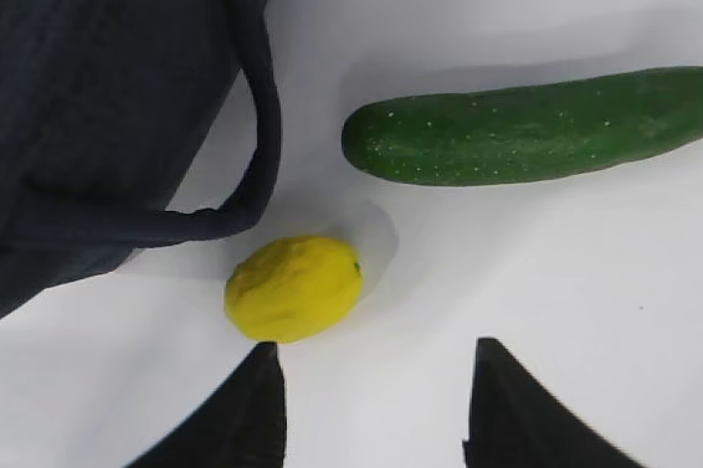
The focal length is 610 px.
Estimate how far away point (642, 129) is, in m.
0.256
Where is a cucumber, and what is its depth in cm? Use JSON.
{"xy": [566, 128], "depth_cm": 25.8}
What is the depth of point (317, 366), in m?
0.317
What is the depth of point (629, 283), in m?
0.288
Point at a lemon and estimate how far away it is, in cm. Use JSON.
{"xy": [298, 283], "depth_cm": 27.4}
